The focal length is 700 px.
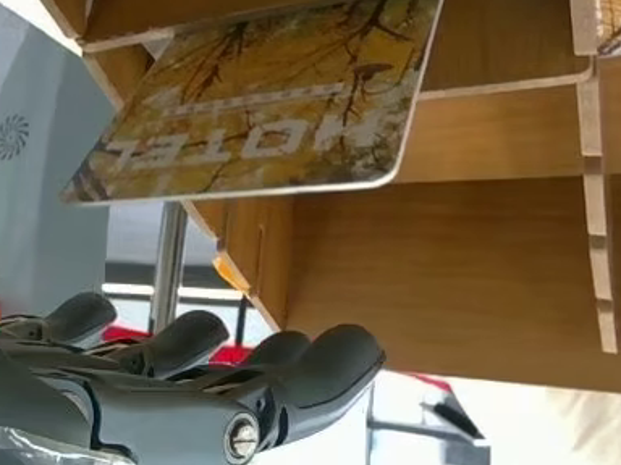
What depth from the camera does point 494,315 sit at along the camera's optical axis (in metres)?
0.228

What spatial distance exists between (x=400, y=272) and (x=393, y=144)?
0.152m

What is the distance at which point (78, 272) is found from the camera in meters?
1.247

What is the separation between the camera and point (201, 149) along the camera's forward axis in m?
0.107

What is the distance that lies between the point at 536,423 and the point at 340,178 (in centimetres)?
63.3

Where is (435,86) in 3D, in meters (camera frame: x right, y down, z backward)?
(0.024, -0.029, -0.143)

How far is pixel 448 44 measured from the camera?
0.475 ft

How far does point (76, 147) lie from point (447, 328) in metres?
1.153

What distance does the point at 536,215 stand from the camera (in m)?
0.231

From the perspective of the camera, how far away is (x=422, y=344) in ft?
0.765

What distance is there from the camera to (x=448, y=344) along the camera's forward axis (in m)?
0.230

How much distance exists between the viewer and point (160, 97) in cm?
12.4

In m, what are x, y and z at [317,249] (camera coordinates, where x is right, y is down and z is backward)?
(0.001, 0.006, -0.254)

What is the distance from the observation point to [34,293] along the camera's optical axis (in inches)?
44.88

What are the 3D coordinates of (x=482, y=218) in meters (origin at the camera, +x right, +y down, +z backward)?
(0.053, -0.005, -0.237)

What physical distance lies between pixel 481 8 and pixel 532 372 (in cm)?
11.7
